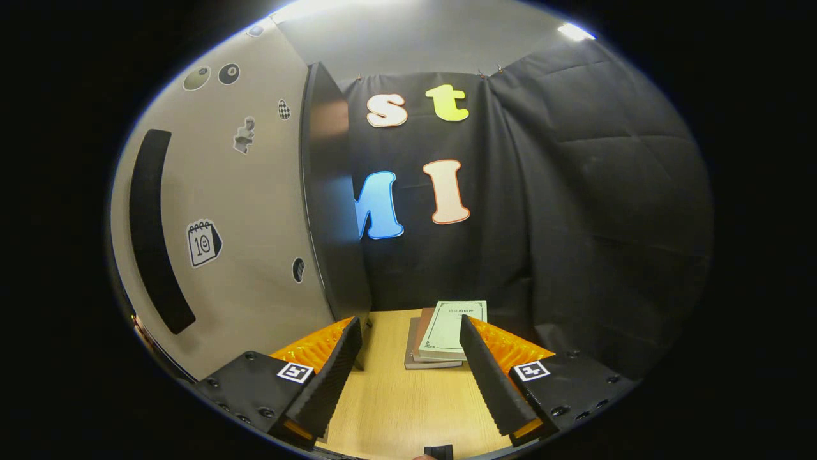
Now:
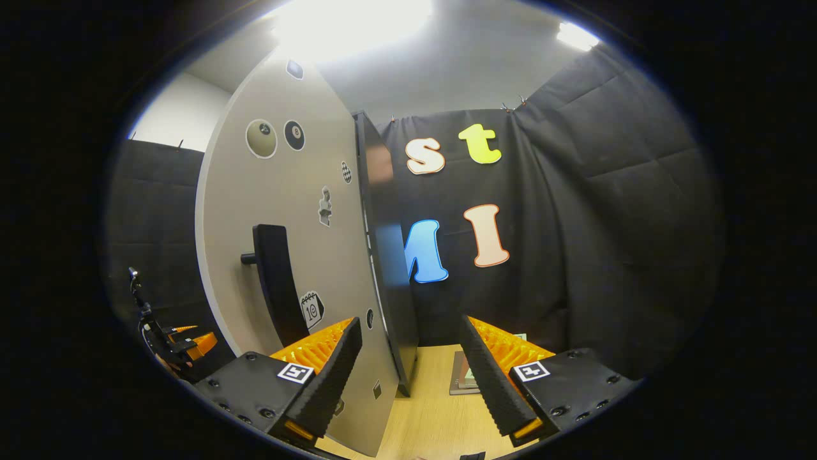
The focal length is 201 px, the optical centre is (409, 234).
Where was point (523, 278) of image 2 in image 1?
[484, 240]
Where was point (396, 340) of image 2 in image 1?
[336, 299]
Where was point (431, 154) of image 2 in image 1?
[393, 108]
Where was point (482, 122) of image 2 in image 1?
[453, 83]
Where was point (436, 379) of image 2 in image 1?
[391, 350]
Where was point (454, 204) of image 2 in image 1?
[413, 158]
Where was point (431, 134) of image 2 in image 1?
[397, 91]
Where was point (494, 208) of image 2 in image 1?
[456, 164]
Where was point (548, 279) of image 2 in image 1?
[511, 243]
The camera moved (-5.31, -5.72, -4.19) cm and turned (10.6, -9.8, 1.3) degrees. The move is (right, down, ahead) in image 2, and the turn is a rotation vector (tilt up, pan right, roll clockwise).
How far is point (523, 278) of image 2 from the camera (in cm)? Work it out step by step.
In image 1: (484, 240)
Lens distortion: too large to triangulate
Depth by eye ≈ 74.5 cm
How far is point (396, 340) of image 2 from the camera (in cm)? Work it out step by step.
In image 1: (336, 299)
Lens distortion: too large to triangulate
Depth by eye ≈ 41.2 cm
